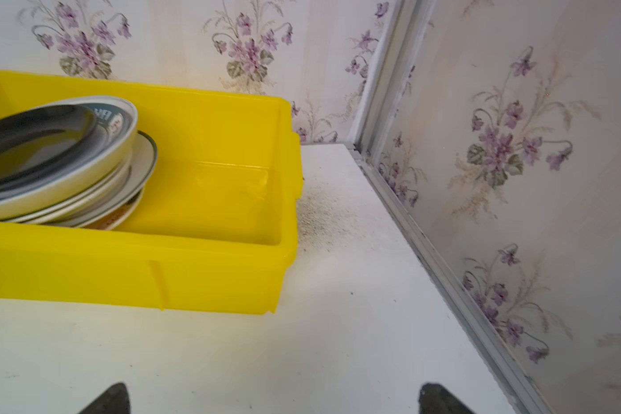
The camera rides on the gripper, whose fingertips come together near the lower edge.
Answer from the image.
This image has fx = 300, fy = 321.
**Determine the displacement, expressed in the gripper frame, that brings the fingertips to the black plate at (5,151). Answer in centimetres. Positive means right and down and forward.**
-27, -2, 24

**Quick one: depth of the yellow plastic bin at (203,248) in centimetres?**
20

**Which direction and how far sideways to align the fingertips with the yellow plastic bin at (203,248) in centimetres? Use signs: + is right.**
-4

